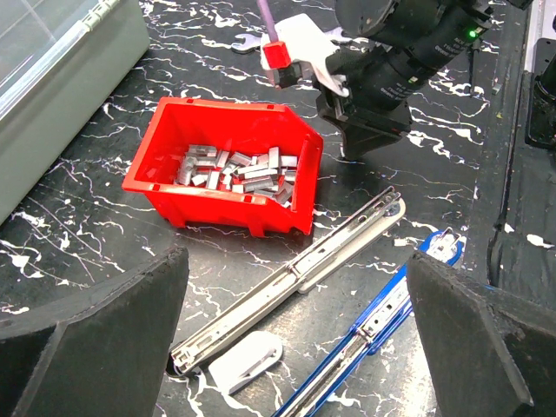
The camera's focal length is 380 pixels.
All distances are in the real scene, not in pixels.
Query: Say how far the spot at (x=155, y=226) is from the spot at (x=309, y=116). Reply in plain English.
Result: That's roughly 23.4 centimeters.
Query: Is the spot at (x=85, y=282) more distant from the camera than 84 centimeters? Reply YES or NO.
Result: NO
Query: the depth at the spot at (x=23, y=304)? Reply in plain English.
Result: Close to 39.8 centimeters.
Query: Given the spot at (x=229, y=33) and the spot at (x=33, y=59), return the one closer to the camera. Reply in plain English.
Result: I'd say the spot at (x=33, y=59).
Query: Compute the depth of the spot at (x=309, y=116) in camera coordinates. Reply in plain English.
Result: The spot at (x=309, y=116) sits about 49.0 centimeters away.
Query: Is the spot at (x=155, y=226) located more distant from the camera compared to the spot at (x=146, y=314)? Reply YES or NO.
Result: YES
Query: I'm wondering how far the spot at (x=23, y=304) is from the spot at (x=85, y=282). Reply in plain English.
Result: Looks like 6.4 centimeters.
